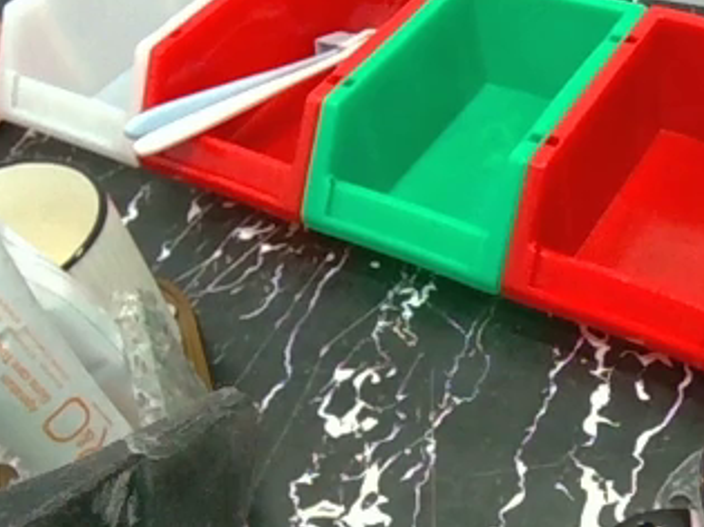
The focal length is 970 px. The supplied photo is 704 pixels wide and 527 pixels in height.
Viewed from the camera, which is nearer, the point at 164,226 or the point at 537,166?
the point at 537,166

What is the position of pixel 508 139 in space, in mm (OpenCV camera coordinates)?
(94, -75, 579)

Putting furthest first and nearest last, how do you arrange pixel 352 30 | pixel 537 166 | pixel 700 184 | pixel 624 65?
pixel 352 30 → pixel 700 184 → pixel 624 65 → pixel 537 166

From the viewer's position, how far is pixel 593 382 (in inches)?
17.63

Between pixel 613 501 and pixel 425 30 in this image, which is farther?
pixel 425 30

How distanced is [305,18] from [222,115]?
0.117 metres

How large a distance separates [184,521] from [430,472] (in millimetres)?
321

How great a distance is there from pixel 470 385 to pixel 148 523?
35.8 centimetres

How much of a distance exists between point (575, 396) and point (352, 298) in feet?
0.445

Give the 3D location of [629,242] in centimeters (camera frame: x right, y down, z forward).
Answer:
(14.7, -1.2, 50.1)

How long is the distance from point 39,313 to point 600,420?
24.5cm

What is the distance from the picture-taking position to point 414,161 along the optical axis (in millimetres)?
580

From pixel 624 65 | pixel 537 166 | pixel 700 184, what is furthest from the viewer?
pixel 700 184

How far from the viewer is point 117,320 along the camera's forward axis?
38.5cm

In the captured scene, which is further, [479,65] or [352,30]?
[352,30]

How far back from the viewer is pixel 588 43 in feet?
1.792

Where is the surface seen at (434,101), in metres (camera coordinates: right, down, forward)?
(0.050, -0.095, 0.578)

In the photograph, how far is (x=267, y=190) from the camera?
0.545 m

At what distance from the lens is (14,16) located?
0.647 metres

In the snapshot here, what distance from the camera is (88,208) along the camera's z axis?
421 millimetres

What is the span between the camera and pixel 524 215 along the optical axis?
452 millimetres

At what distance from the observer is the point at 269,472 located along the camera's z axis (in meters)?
0.460

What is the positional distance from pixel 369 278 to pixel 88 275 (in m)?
0.166
